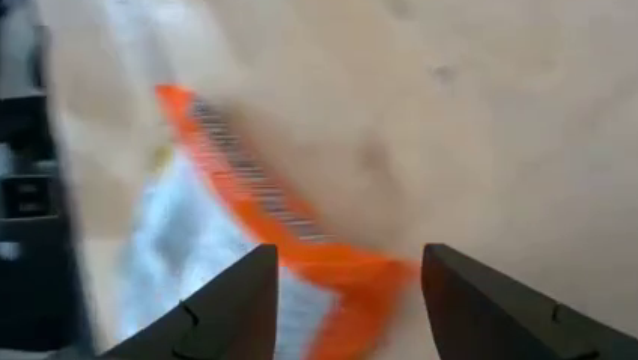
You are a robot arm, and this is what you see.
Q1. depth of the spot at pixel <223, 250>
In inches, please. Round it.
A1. About 6 inches.

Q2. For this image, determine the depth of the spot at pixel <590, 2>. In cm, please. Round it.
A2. Approximately 10 centimeters.

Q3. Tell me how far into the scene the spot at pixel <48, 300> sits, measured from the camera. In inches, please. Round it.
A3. It's roughly 50 inches from the lens.

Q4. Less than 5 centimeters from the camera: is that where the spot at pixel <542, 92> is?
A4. No

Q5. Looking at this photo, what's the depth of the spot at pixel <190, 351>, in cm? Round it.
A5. 6 centimeters or so.

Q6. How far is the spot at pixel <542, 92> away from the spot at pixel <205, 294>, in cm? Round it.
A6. Around 8 centimeters, point to point.

